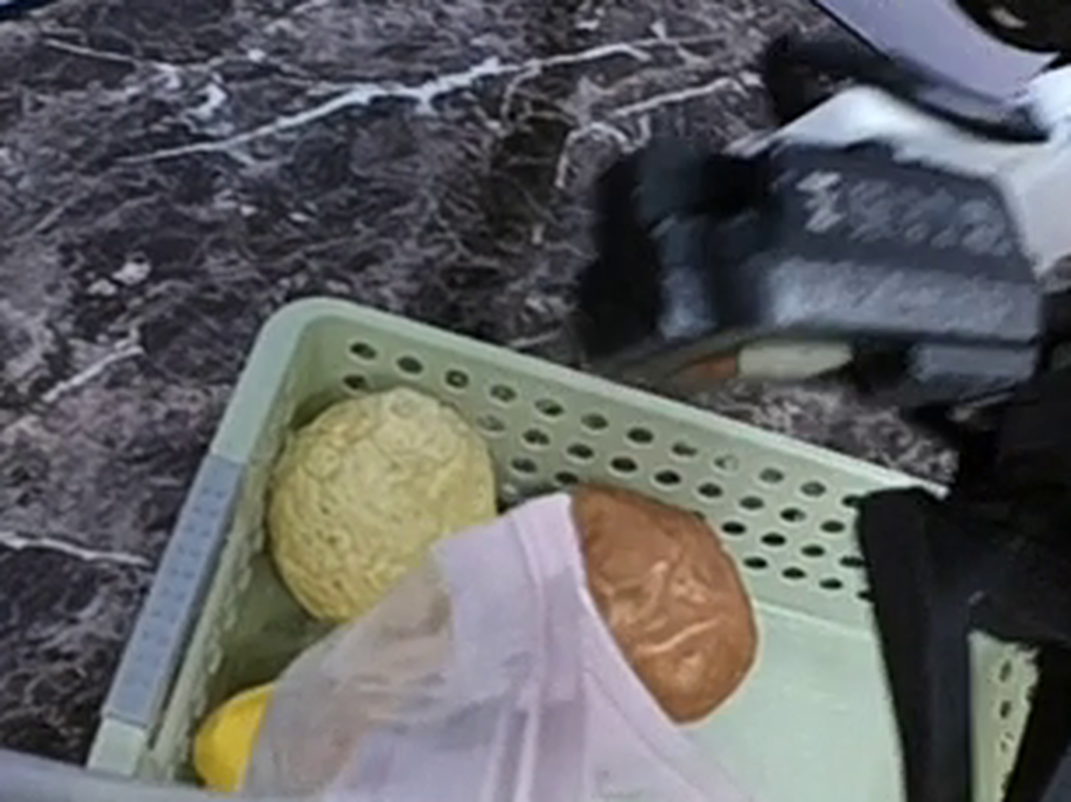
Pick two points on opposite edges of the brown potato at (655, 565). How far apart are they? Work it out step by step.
Actual size ~ 7.5 cm
Opposite edges: (613, 489), (727, 694)
Size in pixels = sqrt((727 - 613)**2 + (694 - 489)**2) = 235 px
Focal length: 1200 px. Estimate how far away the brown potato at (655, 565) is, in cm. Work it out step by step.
Distance = focal length * actual size / size in pixels = 1200 * 7.5 / 235 = 38.3 cm
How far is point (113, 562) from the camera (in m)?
0.382
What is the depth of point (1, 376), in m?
0.412
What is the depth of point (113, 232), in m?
0.461
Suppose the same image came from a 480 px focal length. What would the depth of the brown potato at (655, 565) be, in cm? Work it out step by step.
Distance = focal length * actual size / size in pixels = 480 * 7.5 / 235 = 15.3 cm
